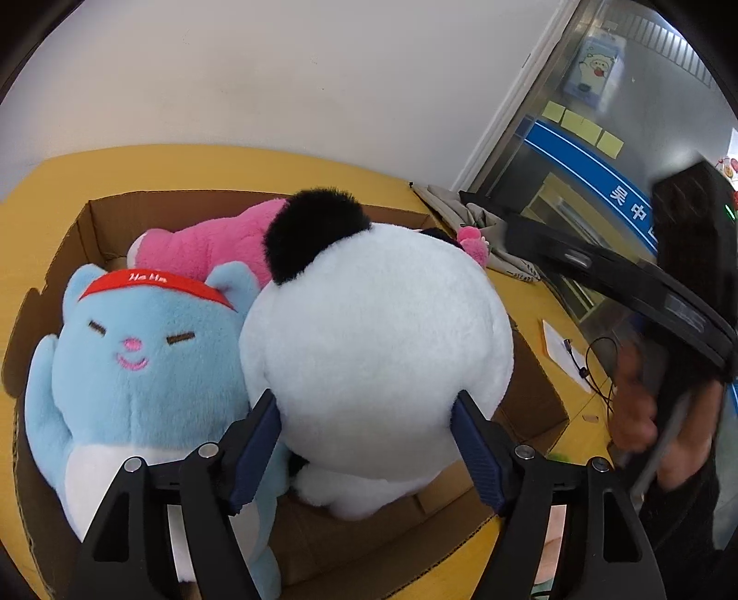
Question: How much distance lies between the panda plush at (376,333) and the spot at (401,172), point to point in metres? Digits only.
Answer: 0.832

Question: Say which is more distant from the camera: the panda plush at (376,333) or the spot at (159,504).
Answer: panda plush at (376,333)

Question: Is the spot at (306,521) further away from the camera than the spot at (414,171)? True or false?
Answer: False.

